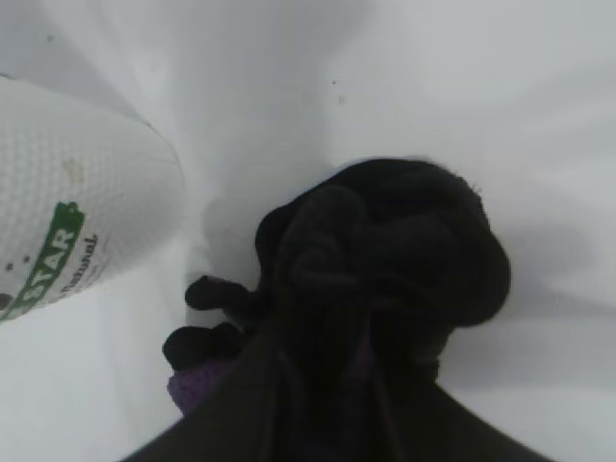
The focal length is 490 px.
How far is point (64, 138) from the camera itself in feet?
0.39

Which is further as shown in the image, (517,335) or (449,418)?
(517,335)

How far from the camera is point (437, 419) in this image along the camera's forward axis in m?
0.07

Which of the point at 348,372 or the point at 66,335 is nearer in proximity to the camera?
the point at 348,372

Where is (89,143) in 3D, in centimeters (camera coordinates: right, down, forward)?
(-5.6, -1.9, 12.6)

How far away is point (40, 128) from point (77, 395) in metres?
0.12

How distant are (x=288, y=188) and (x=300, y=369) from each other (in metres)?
0.07

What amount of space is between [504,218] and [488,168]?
0.01 meters

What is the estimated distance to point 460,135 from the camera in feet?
0.43

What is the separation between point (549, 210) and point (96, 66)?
0.15 m

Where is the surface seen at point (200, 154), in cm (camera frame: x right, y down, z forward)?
(-3.6, -2.2, 16.3)

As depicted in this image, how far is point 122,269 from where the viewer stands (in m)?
0.15

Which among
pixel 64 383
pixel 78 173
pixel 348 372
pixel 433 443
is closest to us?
pixel 433 443

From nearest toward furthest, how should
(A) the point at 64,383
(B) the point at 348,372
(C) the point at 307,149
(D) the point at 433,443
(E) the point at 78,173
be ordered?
(D) the point at 433,443, (B) the point at 348,372, (E) the point at 78,173, (C) the point at 307,149, (A) the point at 64,383

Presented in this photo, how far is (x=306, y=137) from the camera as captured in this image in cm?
14.8

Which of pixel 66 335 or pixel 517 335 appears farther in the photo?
pixel 66 335

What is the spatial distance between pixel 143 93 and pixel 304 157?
0.06 meters

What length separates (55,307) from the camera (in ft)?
0.63

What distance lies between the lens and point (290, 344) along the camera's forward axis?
0.10m

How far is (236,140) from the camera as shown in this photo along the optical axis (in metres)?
0.16

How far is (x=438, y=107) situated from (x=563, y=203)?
40 millimetres

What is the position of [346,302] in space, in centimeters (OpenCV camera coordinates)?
(0.7, 1.7, 10.2)

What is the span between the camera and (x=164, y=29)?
16.6 cm
